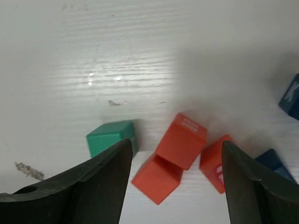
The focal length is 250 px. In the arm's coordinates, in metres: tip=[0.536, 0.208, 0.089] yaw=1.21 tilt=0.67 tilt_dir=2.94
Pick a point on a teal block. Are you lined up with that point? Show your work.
Teal block: pixel (109, 137)
Going straight down, the gripper lands at: (184, 128)
Offset right in the picture ≈ -0.058 m
Offset up in the picture ≈ -0.009 m
Picture right, in the arm's axes = (cos(yaw), sin(yaw)) = (cos(1.21), sin(1.21)) = (0.353, 0.936)
Picture up, in the arm's axes = (-sin(yaw), cos(yaw)) = (-0.936, 0.353)
Move = offset right × picture right + offset up × picture up = -0.058 × (0.353, 0.936) + (-0.009) × (-0.936, 0.353) = (-0.012, -0.057) m
Goal = tip + move = (0.536, 0.208) + (-0.012, -0.057) = (0.524, 0.151) m
Length of the move = √((-0.012)² + (-0.057)²) = 0.058 m
Lined up (within 0.02 m)? 0.058 ≥ 0.02, so no
